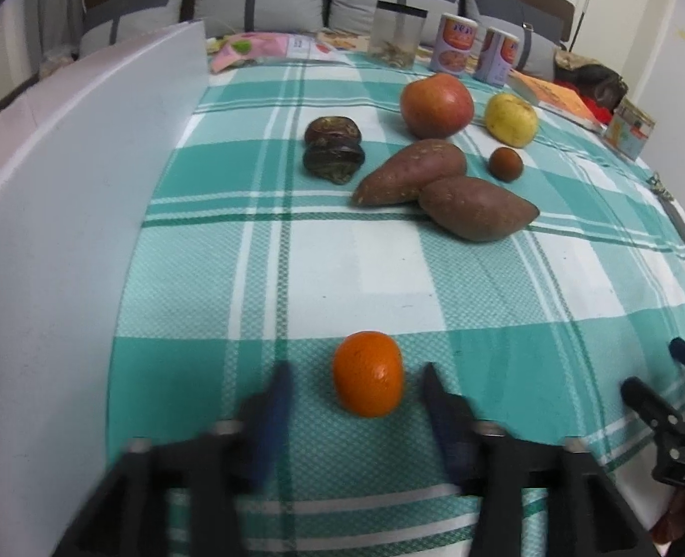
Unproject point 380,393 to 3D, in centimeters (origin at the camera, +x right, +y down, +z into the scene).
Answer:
(1.3, 3.9, 10.0)

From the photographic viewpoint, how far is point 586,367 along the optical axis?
0.13m

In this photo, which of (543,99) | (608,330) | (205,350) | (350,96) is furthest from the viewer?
(543,99)

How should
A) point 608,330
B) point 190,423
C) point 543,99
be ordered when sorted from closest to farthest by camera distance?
point 190,423 < point 608,330 < point 543,99

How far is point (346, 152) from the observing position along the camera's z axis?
0.605 ft

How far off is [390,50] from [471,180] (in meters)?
0.40

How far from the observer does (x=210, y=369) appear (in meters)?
0.12

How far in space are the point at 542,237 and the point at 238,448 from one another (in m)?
0.23

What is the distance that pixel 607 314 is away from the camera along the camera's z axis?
0.517ft

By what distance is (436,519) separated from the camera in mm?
91

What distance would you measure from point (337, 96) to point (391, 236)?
0.728ft

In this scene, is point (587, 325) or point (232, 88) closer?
point (587, 325)

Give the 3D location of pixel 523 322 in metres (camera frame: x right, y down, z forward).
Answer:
(0.101, 0.024, 0.149)

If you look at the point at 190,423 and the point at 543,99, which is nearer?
the point at 190,423

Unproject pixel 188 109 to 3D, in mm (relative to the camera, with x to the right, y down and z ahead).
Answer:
(-158, -173, 251)

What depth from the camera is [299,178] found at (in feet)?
0.67

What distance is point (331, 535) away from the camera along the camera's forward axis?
86 mm

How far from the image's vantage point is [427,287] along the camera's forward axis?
0.517 feet

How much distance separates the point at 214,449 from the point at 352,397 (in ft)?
0.17

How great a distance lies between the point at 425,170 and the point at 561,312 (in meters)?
0.12

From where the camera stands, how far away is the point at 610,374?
5.13 inches

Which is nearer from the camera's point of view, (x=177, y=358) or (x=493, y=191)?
(x=177, y=358)

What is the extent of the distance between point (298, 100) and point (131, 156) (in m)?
0.20
